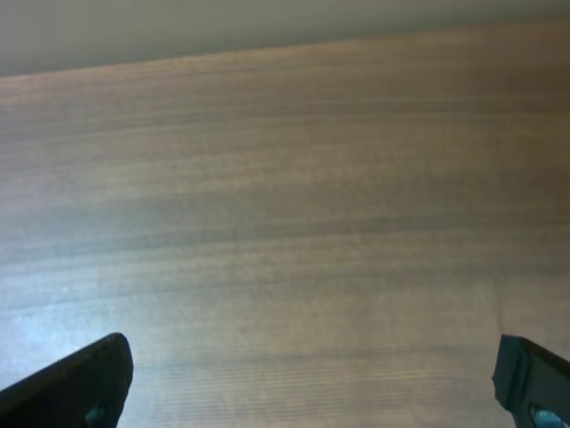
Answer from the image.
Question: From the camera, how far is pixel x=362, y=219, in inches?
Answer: I'd say 13.1 in.

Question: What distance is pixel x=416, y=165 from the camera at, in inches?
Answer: 13.7 in from the camera.

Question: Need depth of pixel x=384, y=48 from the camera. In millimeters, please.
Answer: Roughly 414 mm.

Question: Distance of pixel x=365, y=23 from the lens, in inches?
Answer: 16.6 in, roughly.

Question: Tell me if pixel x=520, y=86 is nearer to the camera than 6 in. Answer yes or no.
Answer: No.

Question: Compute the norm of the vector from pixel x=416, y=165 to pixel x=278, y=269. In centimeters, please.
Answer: About 15.7 cm.

